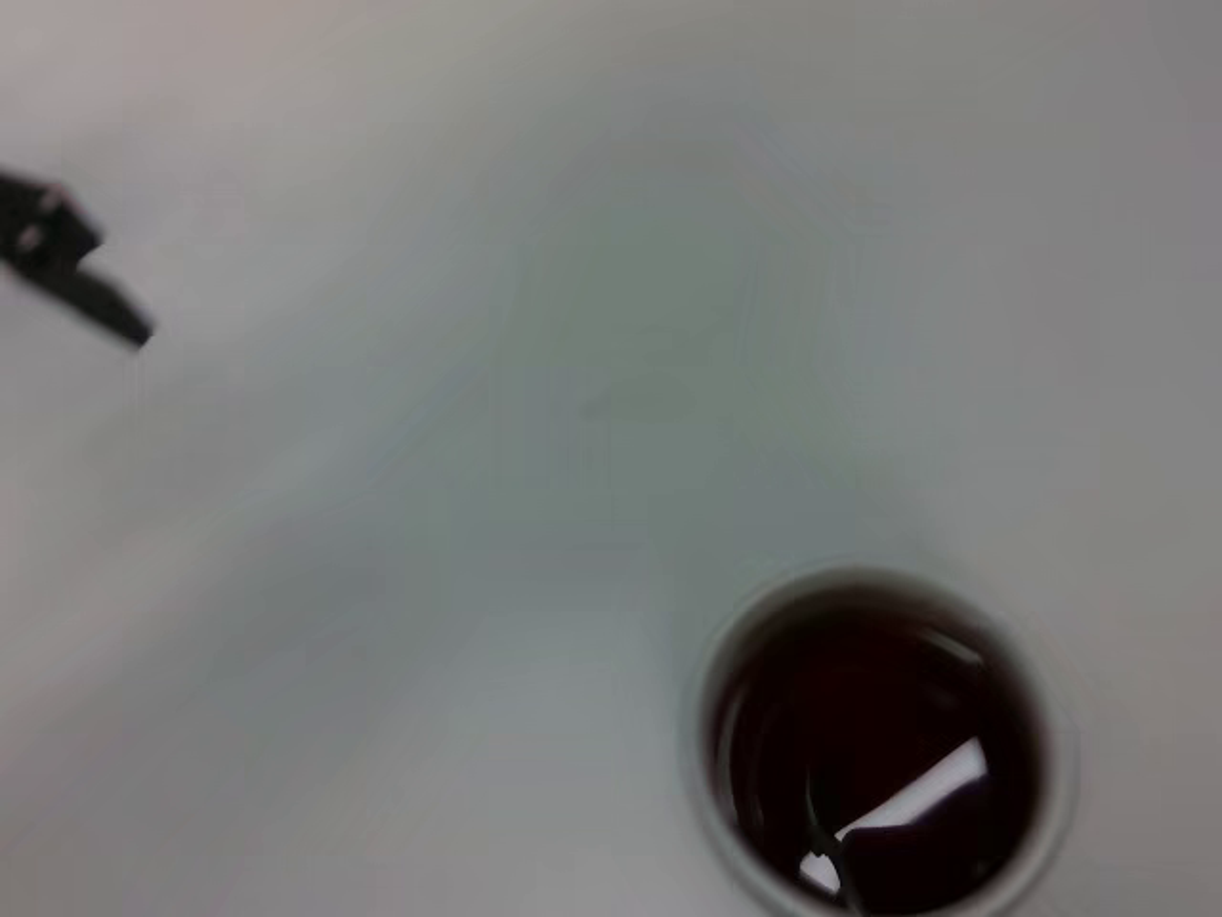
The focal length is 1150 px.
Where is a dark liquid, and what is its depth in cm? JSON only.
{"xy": [860, 705], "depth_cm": 27.5}
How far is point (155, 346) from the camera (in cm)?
41.2
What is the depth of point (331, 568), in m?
0.372
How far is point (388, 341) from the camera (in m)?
0.395
